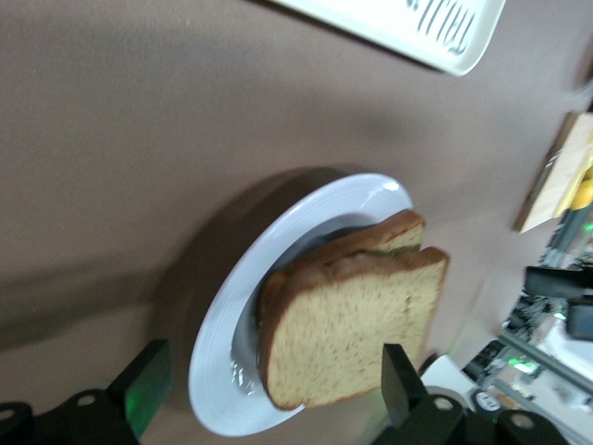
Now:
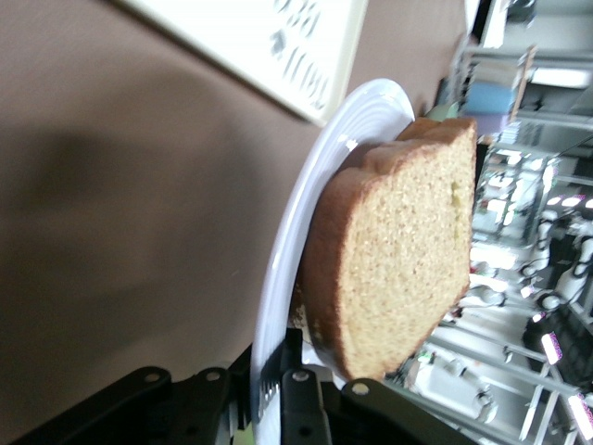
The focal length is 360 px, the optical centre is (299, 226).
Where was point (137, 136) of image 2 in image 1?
[272, 111]
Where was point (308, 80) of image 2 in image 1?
[447, 26]
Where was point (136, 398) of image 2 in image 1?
on the gripper
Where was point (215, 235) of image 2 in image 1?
hidden
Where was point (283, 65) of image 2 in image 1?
[418, 16]
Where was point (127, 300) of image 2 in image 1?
hidden
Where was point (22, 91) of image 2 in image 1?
[189, 89]
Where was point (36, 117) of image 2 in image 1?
[198, 107]
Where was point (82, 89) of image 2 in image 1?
[229, 78]
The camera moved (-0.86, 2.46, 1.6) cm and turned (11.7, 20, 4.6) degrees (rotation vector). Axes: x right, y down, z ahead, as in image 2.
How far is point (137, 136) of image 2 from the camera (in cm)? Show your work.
In image 1: (272, 111)
Lens distortion: small
Without the rotation = (272, 111) rotated by (-11.7, -20, -4.6) degrees = (134, 190)
Disparity in y = 190 - 136 = 54 px
Pixels from centre = 190 - 226 = -36 px
Depth = (focal length × move down - pixels from centre × move ahead) / disparity = (360 × 2.46 - (-36) × 1.6) / 54 = (885.6 - (-57.6)) / 54 = 943.2 / 54 = 17.5 cm
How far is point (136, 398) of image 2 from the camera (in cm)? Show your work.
In image 1: it moves with the camera, so can't triangulate
Estimated depth ≈ 10.2 cm
